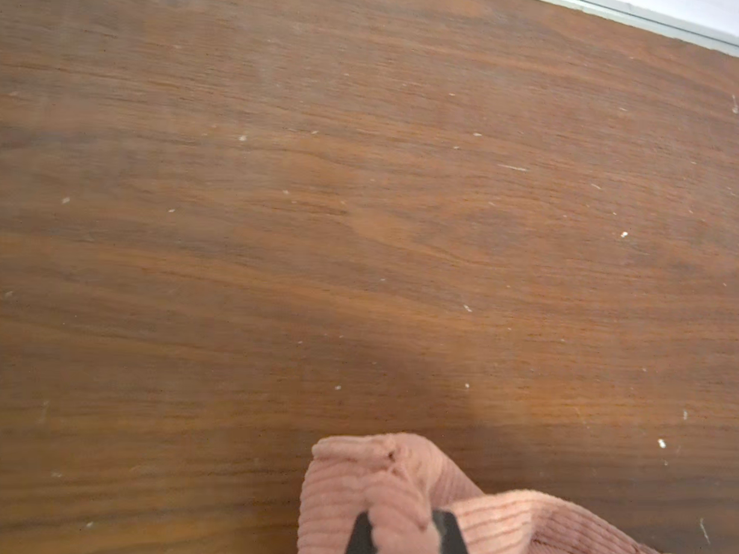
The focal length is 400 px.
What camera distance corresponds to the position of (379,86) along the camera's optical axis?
26.3 cm

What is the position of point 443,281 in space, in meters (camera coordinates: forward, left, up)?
(0.223, -0.042, -0.003)

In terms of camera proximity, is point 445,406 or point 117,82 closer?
point 445,406

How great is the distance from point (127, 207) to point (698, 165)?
0.398 m

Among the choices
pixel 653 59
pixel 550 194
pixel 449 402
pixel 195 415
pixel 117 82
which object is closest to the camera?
pixel 195 415

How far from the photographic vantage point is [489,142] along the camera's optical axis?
0.265 meters

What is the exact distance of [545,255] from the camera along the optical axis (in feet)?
0.802

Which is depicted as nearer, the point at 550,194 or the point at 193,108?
the point at 193,108

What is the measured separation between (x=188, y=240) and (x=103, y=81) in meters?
0.096

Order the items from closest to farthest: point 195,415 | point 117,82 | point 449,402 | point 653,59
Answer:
point 195,415
point 449,402
point 117,82
point 653,59

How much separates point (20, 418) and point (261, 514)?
10.2 centimetres

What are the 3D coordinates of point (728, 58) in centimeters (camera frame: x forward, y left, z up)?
(36.5, -35.0, 19.9)

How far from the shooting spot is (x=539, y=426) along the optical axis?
0.684 ft

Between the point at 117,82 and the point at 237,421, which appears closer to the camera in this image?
the point at 237,421

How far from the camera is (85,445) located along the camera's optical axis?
173mm

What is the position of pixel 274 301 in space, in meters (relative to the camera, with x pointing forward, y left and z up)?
(0.203, 0.045, -0.012)

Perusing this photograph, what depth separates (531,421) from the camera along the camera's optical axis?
0.209 meters

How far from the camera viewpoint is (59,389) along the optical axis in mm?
178

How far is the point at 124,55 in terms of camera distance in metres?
0.234

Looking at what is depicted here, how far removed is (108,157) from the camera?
21.2cm

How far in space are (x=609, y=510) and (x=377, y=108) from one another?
0.831 ft

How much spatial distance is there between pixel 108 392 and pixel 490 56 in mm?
303

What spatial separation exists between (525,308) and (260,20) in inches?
9.17
